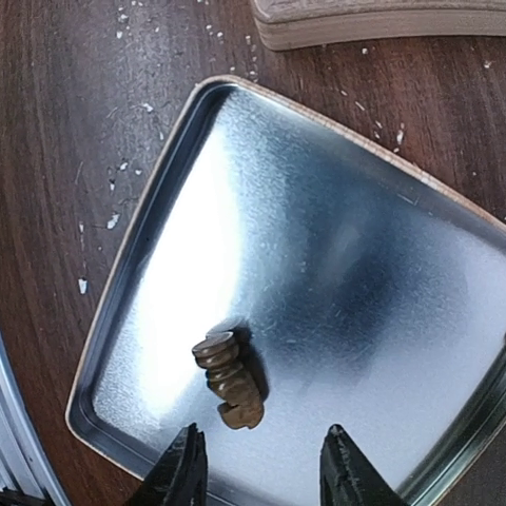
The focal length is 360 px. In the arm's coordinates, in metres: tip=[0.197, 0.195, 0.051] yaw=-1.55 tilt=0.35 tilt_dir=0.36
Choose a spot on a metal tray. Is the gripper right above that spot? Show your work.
Metal tray: pixel (373, 285)
Spot straight below the gripper: (274, 380)
Offset right in the picture ≈ 0.036 m
Offset up in the picture ≈ 0.038 m
Picture right, in the arm's axes = (cos(yaw), sin(yaw)) = (cos(-1.55), sin(-1.55)) = (0.021, -1.000)
Picture up, in the arm's axes = (-sin(yaw), cos(yaw)) = (1.000, 0.021)
Move = offset right × picture right + offset up × picture up = 0.036 × (0.021, -1.000) + 0.038 × (1.000, 0.021) = (0.039, -0.035) m
Goal = tip + move = (0.197, 0.195) + (0.039, -0.035) = (0.236, 0.160) m
Distance to move = √(0.039² + (-0.035)²) = 0.052 m
Lined up (within 0.02 m)? 0.052 ≥ 0.02, so no
